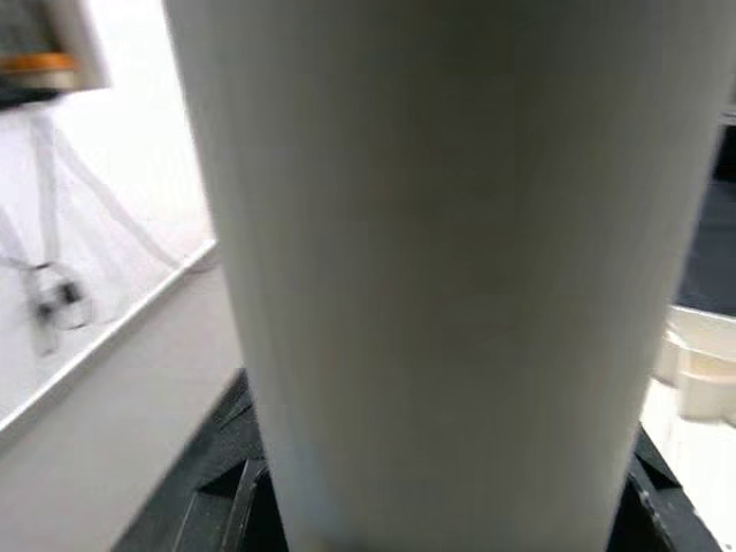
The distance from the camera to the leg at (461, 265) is 0.05 m.
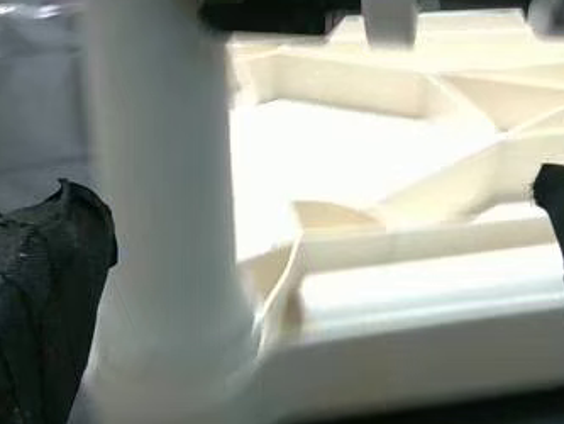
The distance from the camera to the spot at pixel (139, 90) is 0.16 m.
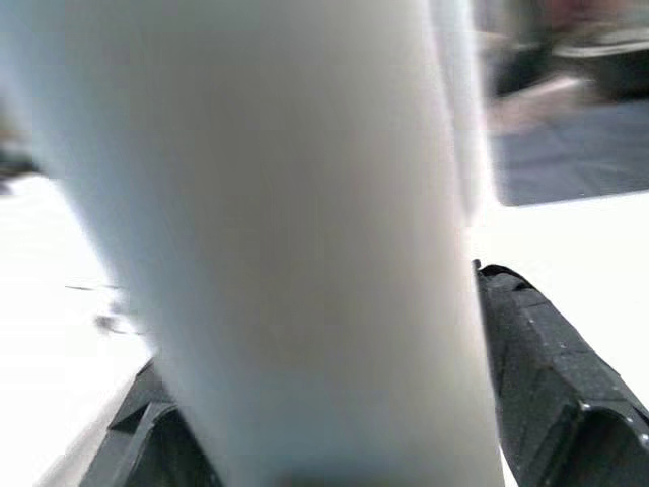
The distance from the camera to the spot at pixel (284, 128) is 0.06 m.
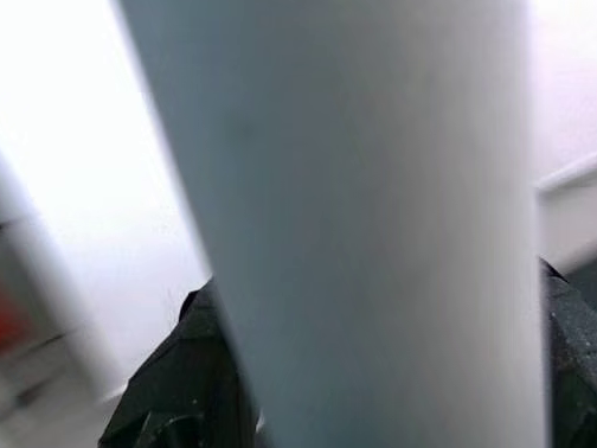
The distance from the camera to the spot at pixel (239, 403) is 0.07 m.
